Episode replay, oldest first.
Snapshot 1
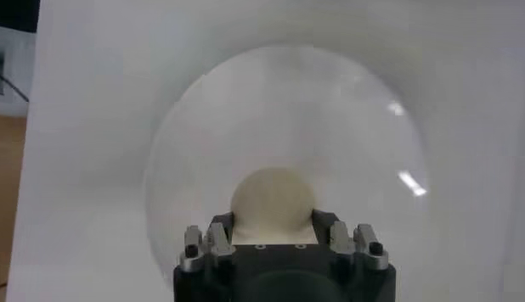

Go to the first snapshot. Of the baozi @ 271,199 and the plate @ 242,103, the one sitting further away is the plate.
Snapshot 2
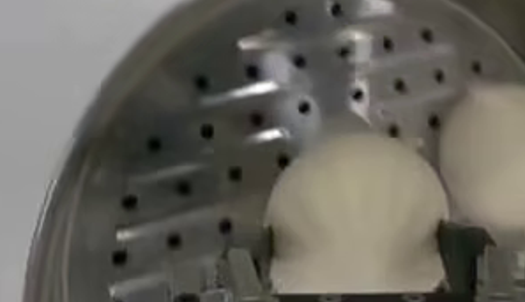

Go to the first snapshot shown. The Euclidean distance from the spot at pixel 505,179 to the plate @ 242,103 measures thirty-six centimetres.
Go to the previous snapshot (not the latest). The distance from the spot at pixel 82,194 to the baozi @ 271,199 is nineteen centimetres.
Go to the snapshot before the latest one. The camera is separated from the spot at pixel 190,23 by twenty-eight centimetres.
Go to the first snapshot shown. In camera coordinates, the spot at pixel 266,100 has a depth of twenty-nine centimetres.
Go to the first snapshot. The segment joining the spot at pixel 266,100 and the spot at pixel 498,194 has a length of thirty-four centimetres.
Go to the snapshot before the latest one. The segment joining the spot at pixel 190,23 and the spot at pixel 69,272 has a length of twenty-seven centimetres.
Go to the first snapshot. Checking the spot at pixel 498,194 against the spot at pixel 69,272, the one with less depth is the spot at pixel 69,272.
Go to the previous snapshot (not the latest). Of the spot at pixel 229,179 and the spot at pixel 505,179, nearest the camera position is the spot at pixel 229,179.
